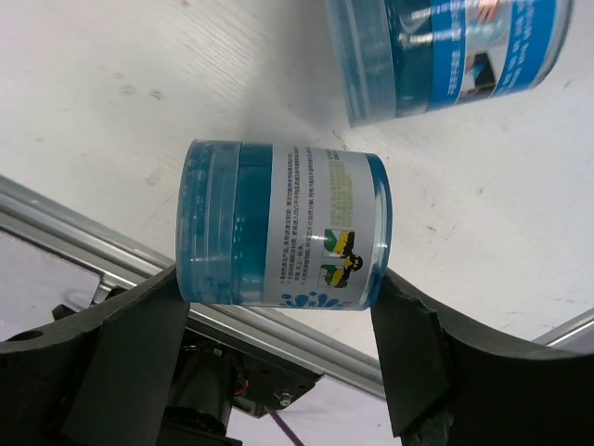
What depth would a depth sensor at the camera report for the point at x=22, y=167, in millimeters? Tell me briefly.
Roughly 223 millimetres.
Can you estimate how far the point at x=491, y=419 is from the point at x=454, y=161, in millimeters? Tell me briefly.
Roughly 169 millimetres.
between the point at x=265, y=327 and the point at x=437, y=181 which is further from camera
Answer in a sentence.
My answer is the point at x=265, y=327.
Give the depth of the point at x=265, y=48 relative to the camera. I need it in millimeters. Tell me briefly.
Maybe 175 millimetres.
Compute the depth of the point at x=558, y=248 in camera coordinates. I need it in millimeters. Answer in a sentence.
I'd estimate 237 millimetres.
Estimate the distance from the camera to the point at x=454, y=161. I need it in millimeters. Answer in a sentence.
It's 204 millimetres away.
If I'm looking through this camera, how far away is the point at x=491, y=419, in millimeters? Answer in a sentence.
It's about 61 millimetres away.
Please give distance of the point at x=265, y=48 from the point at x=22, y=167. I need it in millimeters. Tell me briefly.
Close to 170 millimetres.
